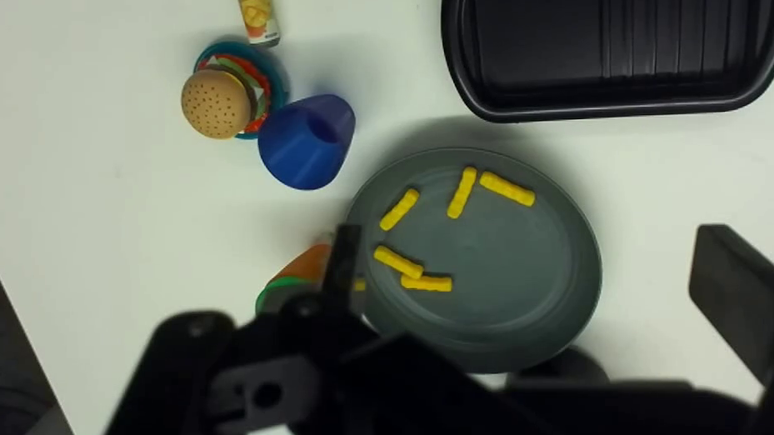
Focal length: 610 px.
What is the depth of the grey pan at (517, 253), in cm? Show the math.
Real size ~ 23.3 cm
Edges: (366, 279), (594, 238)
Size in the image = sqrt((594 - 366)**2 + (279 - 238)**2) = 232 px
Depth = focal length * real size / size in the image = 610 * 23.3 / 232 = 61.3 cm
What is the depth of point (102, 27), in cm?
61.4
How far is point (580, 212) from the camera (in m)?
0.548
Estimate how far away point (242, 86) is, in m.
0.548
